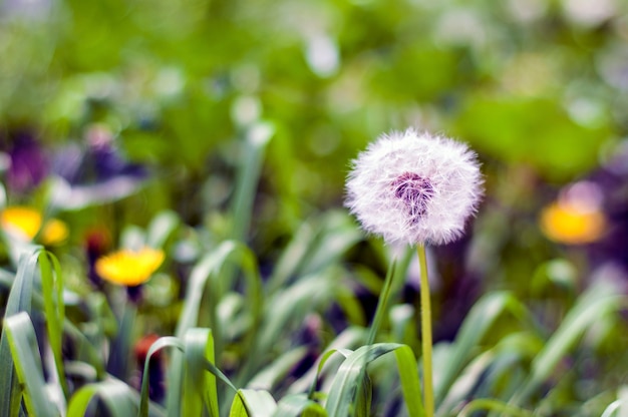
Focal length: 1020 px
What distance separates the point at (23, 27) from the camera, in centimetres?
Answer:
71.8 centimetres
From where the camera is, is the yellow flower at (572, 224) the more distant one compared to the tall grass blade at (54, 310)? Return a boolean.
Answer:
true
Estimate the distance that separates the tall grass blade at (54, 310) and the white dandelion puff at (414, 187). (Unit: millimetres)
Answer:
130 millimetres
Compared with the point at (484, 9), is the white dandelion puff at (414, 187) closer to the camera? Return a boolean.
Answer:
true
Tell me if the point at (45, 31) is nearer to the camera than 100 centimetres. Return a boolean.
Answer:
true
